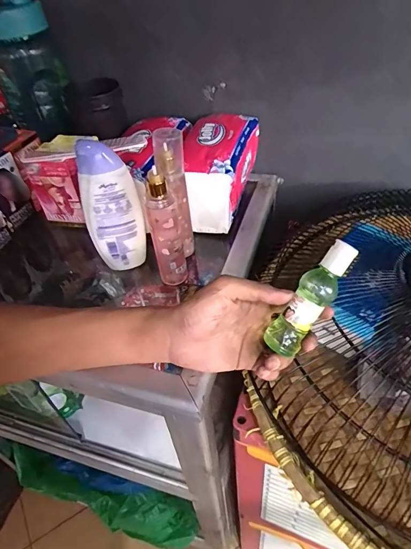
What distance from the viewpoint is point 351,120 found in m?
0.554

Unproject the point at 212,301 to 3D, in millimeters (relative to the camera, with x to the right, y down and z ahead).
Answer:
(6, 24, 342)

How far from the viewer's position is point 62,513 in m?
1.058

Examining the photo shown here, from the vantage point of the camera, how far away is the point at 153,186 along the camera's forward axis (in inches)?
15.32

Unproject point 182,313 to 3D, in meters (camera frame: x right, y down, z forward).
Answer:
(-0.022, 0.037, 0.351)

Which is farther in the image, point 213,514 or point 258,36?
point 213,514

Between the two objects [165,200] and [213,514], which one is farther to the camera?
[213,514]

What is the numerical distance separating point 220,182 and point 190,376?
0.824 feet

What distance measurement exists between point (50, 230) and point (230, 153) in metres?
0.331

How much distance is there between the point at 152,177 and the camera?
38.3 cm

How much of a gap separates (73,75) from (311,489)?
2.342 ft

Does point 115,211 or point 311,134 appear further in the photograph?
point 311,134

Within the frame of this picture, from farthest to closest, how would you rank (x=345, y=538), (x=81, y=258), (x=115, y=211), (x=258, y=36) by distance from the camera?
(x=81, y=258), (x=258, y=36), (x=115, y=211), (x=345, y=538)

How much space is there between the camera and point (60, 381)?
0.406 meters

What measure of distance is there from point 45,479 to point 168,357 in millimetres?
696

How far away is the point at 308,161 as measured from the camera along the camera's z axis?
62.9 cm

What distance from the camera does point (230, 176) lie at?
485 millimetres

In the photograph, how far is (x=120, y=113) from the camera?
2.243 feet

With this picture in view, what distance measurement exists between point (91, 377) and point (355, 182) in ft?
1.717

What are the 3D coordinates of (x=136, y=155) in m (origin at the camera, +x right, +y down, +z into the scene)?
(-0.098, -0.167, 0.524)

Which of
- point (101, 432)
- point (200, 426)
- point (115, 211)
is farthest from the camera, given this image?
point (101, 432)

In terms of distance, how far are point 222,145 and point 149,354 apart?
30.9cm

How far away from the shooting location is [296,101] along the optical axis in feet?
1.812
